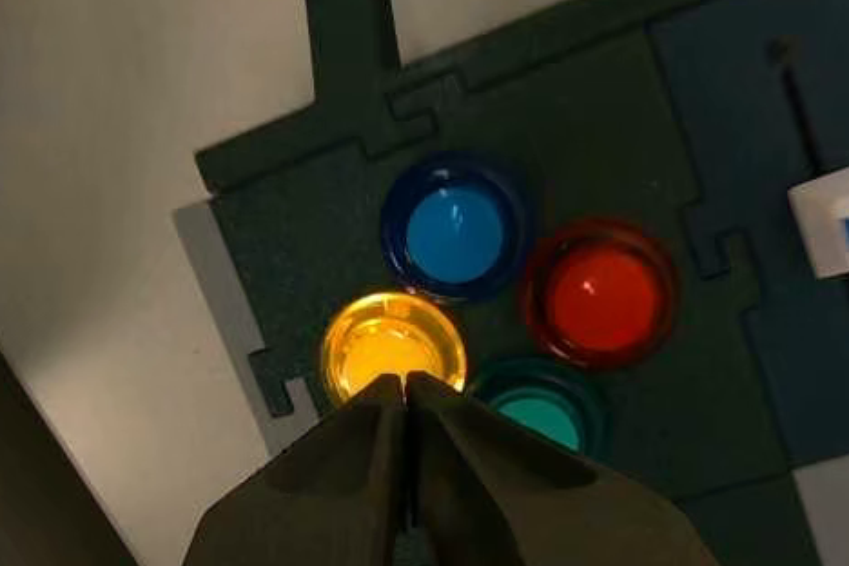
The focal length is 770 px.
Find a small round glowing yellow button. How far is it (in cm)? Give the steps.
Pixel: (392, 345)
Edges: (321, 352), (462, 335)
Apparent span = sqrt((462 - 321)^2 + (352 - 335)^2) = 142 px
True span ≈ 3.3 cm
Depth = focal length * true span / apparent span = 770 * 3.3 / 142 = 17.9 cm
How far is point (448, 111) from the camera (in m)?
0.168
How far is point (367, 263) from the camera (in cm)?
17.8
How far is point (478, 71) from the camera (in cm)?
16.6
